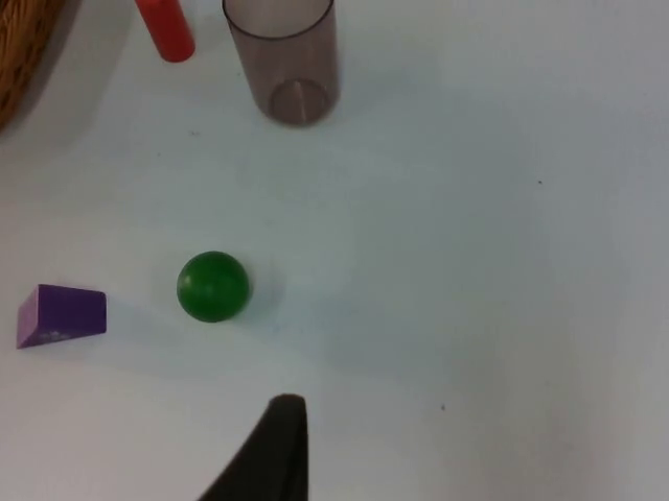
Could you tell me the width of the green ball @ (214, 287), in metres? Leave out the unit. 0.044
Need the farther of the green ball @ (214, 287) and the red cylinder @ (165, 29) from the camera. red cylinder
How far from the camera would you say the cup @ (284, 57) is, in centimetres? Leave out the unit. 39.6
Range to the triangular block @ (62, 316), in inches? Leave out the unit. 15.5
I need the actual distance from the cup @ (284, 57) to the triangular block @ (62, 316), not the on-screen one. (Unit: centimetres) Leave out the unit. 21.1
